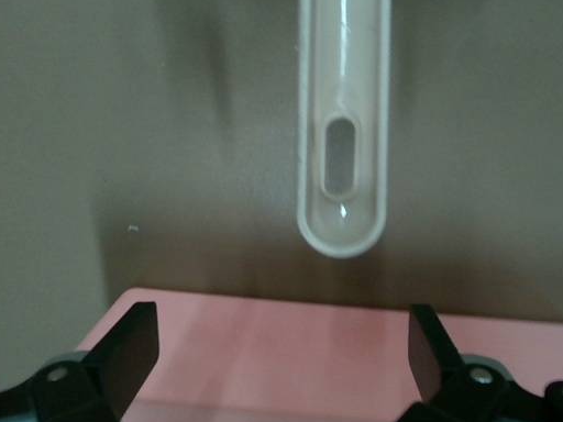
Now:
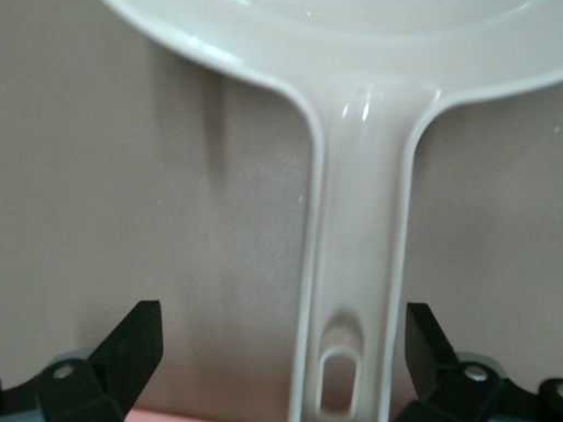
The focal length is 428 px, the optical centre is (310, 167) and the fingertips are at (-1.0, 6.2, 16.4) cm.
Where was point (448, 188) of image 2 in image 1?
[431, 24]
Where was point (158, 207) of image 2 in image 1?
[161, 70]
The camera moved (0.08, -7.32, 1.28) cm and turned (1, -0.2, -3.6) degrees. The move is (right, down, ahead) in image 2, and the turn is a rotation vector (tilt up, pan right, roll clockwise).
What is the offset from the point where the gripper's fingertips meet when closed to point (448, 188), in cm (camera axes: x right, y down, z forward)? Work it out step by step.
Same point in image 1: (431, 24)
Lens distortion: small
Corrected for the turn = (431, 24) rotated by (-1, 0.2, 3.6) degrees = (440, 40)
Shift in y = 40 − 188 = -148 px
Pixels from centre = 40 − 167 = -127 px
Depth = (focal length × move down − pixels from centre × move ahead) / shift = (428 × (-7.32) − (-127) × 1.28) / (-148) = (-3132.96 − (-162.56)) / (-148) = -2970.4 / (-148) = 20.1 cm
Right of the camera = (x − centre x) × depth / focal length = (448 − 310) × 20.1 / 428 = 6.5 cm
Down from the camera = (y − centre y) × depth / focal length = (188 − 167) × 20.1 / 428 = 1.0 cm
Offset = (right, down, depth) − fingertips = (6.5, 1.0, 20.1) − (-1.0, 6.2, 16.4) = (7.5, -5.2, 3.7) cm
Between the fingers? no
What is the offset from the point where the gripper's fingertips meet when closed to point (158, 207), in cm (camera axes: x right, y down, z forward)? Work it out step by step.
Same point in image 1: (161, 70)
Lens distortion: small
Corrected for the turn = (161, 70) rotated by (-1, 0.2, 3.6) degrees = (169, 69)
Shift in y = 69 − 207 = -138 px
Pixels from centre = 69 − 167 = -98 px
Depth = (focal length × move down − pixels from centre × move ahead) / shift = (428 × (-7.32) − (-98) × 1.28) / (-138) = (-3132.96 − (-125.44)) / (-138) = -3007.52 / (-138) = 21.8 cm
Right of the camera = (x − centre x) × depth / focal length = (158 − 310) × 21.8 / 428 = -7.7 cm
Down from the camera = (y − centre y) × depth / focal length = (207 − 167) × 21.8 / 428 = 2.0 cm
Offset = (right, down, depth) − fingertips = (-7.7, 2.0, 21.8) − (-1.0, 6.2, 16.4) = (-6.7, -4.2, 5.4) cm
Between the fingers? no
